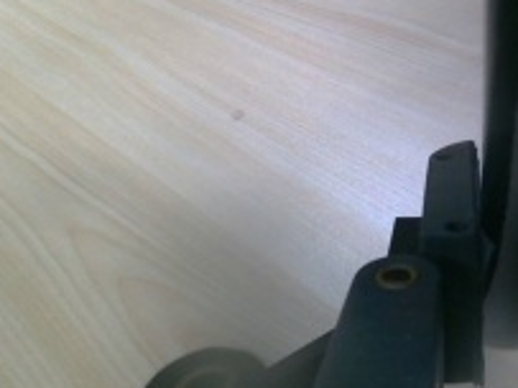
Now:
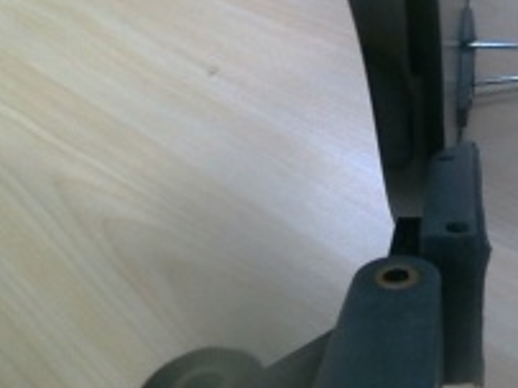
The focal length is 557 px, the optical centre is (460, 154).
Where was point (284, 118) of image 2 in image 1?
[311, 171]
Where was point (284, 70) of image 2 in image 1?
[312, 117]
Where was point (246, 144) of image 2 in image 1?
[270, 198]
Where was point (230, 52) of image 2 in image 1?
[256, 95]
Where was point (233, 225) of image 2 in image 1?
[254, 291]
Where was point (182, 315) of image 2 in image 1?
out of view
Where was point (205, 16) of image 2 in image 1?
[231, 55]
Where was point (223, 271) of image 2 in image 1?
[241, 344]
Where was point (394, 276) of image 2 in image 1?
on the gripper
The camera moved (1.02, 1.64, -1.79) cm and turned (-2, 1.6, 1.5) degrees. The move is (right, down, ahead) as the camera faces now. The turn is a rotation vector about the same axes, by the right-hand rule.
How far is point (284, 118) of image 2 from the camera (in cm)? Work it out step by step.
Match in image 1: (311, 171)
Lens distortion: small
Corrected for the turn = (311, 171) rotated by (2, -1.6, -1.5) degrees = (295, 156)
Disparity in y = 156 − 118 = 38 px
Pixels from centre = 156 − 154 = 2 px
Depth = (focal length × move down − pixels from centre × move ahead) ÷ disparity = (557 × 1.64 − 2 × (-1.79)) ÷ 38 = (913.48 − (-3.58)) ÷ 38 = 917.06 ÷ 38 = 24.1 cm
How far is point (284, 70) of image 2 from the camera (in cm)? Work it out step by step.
Match in image 1: (312, 117)
Lens distortion: small
Corrected for the turn = (312, 117) rotated by (2, -1.6, -1.5) degrees = (294, 101)
Disparity in y = 101 − 70 = 31 px
Pixels from centre = 101 − 154 = -53 px
Depth = (focal length × move down − pixels from centre × move ahead) ÷ disparity = (557 × 1.64 − (-53) × (-1.79)) ÷ 31 = (913.48 − 94.87) ÷ 31 = 818.61 ÷ 31 = 26.4 cm
